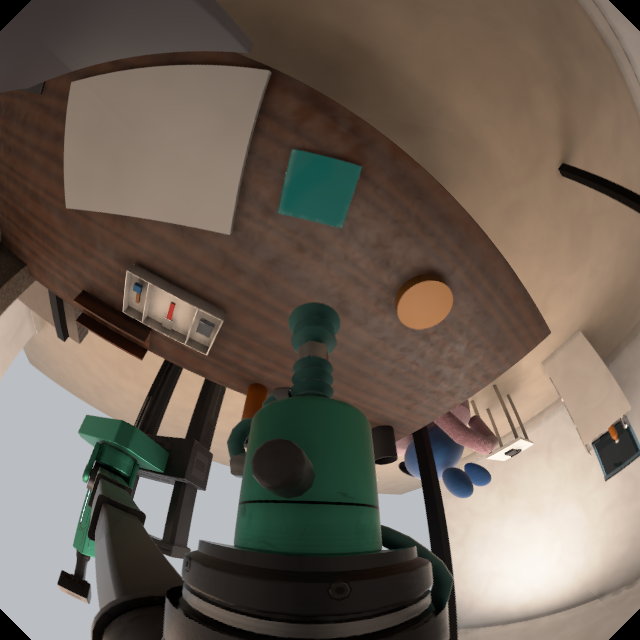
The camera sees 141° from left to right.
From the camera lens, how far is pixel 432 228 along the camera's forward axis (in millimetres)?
410

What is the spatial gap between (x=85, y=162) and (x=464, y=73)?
139.4cm

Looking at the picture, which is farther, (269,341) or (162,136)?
(269,341)

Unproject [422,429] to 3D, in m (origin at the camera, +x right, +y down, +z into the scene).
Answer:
(0.504, 0.538, 1.131)

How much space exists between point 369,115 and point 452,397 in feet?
3.733

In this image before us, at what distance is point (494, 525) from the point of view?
225.8 cm

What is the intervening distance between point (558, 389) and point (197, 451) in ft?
8.988

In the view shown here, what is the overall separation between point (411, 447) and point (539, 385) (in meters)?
2.074

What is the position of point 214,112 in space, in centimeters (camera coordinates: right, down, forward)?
(-15.6, -30.7, 27.6)

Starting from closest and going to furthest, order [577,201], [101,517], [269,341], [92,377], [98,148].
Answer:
[101,517] < [98,148] < [269,341] < [577,201] < [92,377]

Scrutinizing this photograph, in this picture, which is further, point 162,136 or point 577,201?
point 577,201

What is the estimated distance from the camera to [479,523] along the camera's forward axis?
2.470 meters

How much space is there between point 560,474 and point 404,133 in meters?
4.057

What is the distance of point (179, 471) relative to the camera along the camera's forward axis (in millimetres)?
724

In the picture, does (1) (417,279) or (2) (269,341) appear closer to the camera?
(1) (417,279)

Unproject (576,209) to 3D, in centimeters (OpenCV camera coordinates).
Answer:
(162.6, -70.0, 95.6)

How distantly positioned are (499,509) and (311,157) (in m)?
4.395

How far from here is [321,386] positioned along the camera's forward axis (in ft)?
0.293

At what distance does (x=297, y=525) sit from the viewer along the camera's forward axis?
0.043 metres

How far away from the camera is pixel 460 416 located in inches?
53.87

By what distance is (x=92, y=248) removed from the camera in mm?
415

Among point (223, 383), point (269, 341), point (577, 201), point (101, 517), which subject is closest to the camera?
point (101, 517)

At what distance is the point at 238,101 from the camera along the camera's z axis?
26.8 cm
